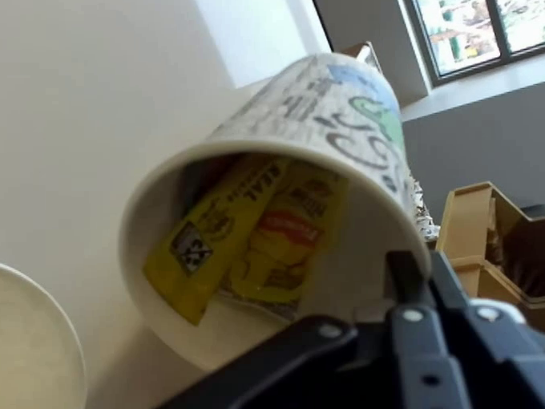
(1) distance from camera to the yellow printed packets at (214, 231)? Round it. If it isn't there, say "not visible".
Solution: 0.18 m
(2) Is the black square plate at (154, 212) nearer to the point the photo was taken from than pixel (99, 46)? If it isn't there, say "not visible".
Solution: not visible
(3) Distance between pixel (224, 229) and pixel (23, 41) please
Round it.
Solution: 0.26 m
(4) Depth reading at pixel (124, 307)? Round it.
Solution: 0.40 m
